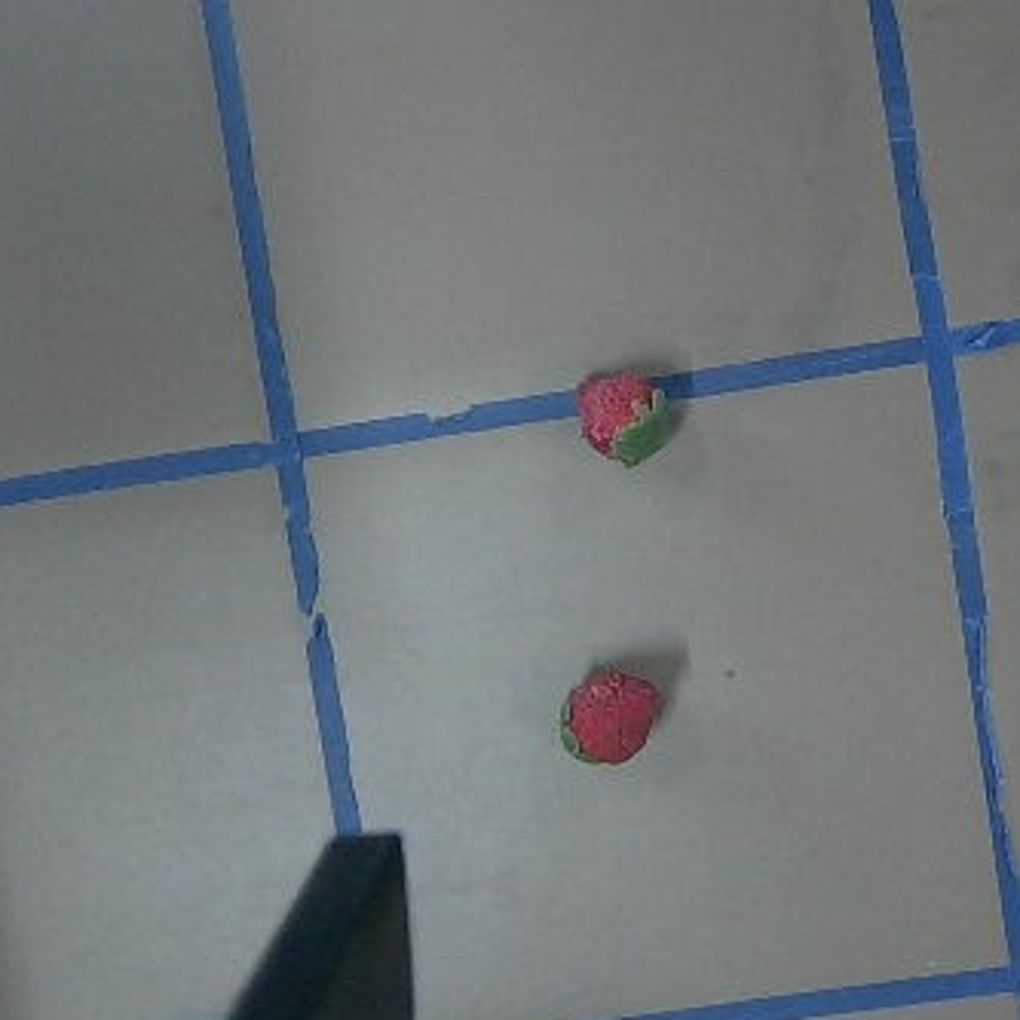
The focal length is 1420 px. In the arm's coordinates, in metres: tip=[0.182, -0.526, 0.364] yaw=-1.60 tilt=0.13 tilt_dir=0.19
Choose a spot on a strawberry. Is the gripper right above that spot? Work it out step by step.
Strawberry: at (620, 405)
Where the gripper would land: (797, 520)
Offset right in the image ≈ -0.062 m
Offset up in the image ≈ 0.045 m
Image right, in the arm's axes = (cos(yaw), sin(yaw)) = (cos(-1.60), sin(-1.60)) = (-0.029, -1.000)
Image up, in the arm's axes = (-sin(yaw), cos(yaw)) = (1.000, -0.029)
Move = offset right · image right + offset up · image up = -0.062 · (-0.029, -1.000) + 0.045 · (1.000, -0.029) = (0.047, 0.061) m
New position = tip + move = (0.182, -0.526) + (0.047, 0.061) = (0.229, -0.465) m
Length of the move = √(0.047² + 0.061²) = 0.077 m
Lined up (within 0.02 m)? 0.077 ≥ 0.02, so no
